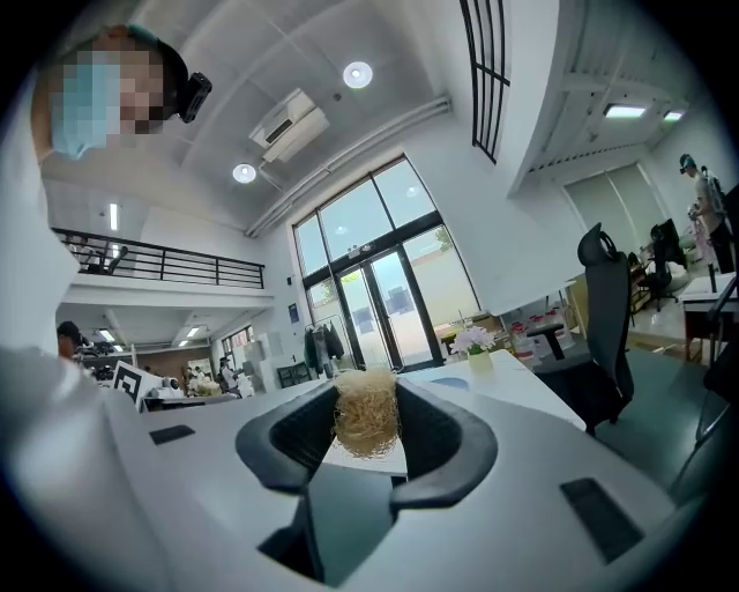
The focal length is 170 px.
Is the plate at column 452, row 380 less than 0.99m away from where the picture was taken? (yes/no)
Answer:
Yes.
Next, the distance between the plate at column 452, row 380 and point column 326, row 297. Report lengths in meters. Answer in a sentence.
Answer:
The direct distance between the plate at column 452, row 380 and point column 326, row 297 works out to 3.62m.
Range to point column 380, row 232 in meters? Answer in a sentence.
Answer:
From the viewpoint of this photo, point column 380, row 232 is 3.54m away.
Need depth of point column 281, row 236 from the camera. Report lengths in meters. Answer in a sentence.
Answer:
The estimated depth of point column 281, row 236 from the camera is 4.43m.
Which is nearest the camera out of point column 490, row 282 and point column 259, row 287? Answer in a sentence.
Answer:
Comparing how far point column 490, row 282 and point column 259, row 287 are from the camera, the nearer is point column 490, row 282.
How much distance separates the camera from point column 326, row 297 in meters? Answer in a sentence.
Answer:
From the viewpoint of this photo, point column 326, row 297 is 4.00m away.
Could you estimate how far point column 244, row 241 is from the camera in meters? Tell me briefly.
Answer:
Point column 244, row 241 sits 4.31m from the camera.
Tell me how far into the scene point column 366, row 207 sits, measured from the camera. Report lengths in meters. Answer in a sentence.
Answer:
Along the camera's viewing axis, point column 366, row 207 is 3.74m out.
